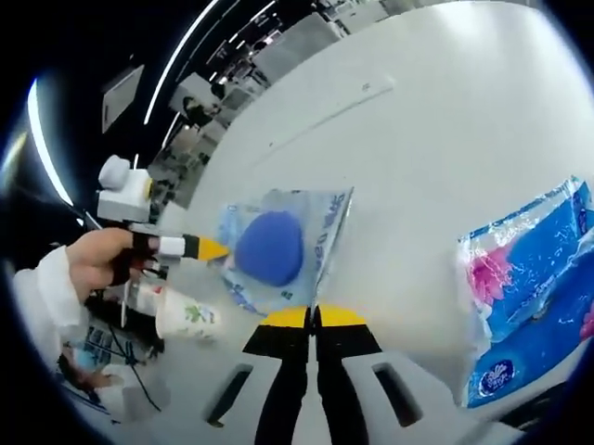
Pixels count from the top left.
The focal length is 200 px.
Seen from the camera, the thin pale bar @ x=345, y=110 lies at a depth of 10 inches.
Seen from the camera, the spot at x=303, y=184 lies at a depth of 9 inches.
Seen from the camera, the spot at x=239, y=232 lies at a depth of 10 inches.
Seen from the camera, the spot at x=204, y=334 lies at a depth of 7 inches.
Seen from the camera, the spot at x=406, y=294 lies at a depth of 4 inches.
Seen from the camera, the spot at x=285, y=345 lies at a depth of 3 inches.
